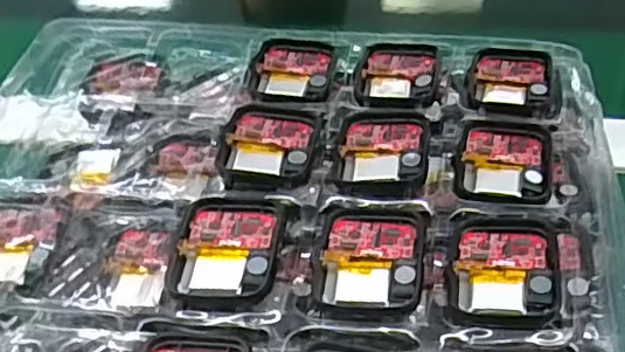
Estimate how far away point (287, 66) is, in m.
0.309
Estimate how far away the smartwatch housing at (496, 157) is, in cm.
26.7
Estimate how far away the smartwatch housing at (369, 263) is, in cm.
23.6
